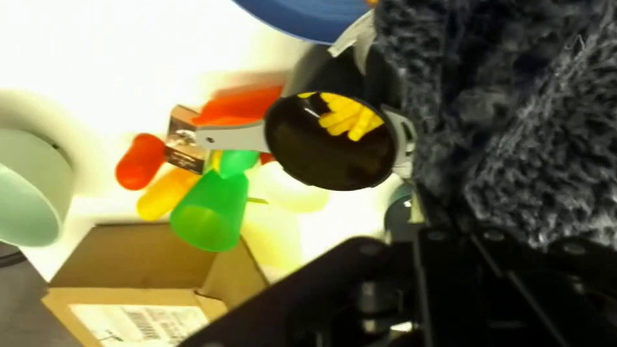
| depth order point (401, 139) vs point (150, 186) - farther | Point (150, 186). |
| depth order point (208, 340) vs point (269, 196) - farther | Point (269, 196). |
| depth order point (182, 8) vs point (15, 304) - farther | Point (15, 304). |
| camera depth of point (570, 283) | 4 inches. |
